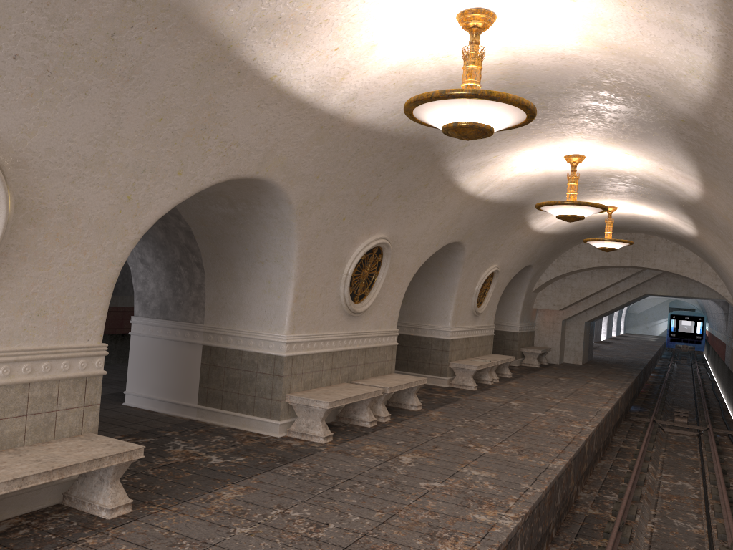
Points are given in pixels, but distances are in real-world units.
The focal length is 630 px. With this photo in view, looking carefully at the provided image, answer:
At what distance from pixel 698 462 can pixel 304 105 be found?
11702mm

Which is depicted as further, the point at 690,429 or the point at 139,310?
the point at 690,429

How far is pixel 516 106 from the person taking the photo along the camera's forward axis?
14.8ft

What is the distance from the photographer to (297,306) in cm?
780

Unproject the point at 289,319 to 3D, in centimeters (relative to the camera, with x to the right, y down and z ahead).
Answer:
(-93, 54, 771)

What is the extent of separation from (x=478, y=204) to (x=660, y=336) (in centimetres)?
4660

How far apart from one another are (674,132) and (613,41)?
2141 millimetres

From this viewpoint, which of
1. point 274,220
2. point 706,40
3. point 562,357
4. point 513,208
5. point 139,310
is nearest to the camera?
point 706,40

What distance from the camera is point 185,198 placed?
5.56 metres

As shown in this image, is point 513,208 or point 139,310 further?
point 513,208

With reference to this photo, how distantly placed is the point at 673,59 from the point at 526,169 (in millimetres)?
5156

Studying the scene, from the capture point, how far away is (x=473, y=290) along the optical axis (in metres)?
13.8

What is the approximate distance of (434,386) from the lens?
12.9 metres

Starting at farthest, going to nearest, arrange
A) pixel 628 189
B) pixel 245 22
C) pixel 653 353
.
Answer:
pixel 653 353 > pixel 628 189 > pixel 245 22

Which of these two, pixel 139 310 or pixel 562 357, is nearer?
pixel 139 310

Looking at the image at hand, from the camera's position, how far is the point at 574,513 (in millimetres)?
8847

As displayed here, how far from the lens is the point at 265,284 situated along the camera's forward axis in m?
7.80

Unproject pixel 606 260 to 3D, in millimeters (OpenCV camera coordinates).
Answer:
(6782, -414, 17927)

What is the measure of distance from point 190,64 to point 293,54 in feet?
2.79

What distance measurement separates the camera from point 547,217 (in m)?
13.6

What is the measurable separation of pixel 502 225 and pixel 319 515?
850 centimetres

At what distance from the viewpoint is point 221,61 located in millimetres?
4704

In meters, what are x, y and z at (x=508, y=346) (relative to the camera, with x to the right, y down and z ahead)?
(4.14, 2.09, 18.47)
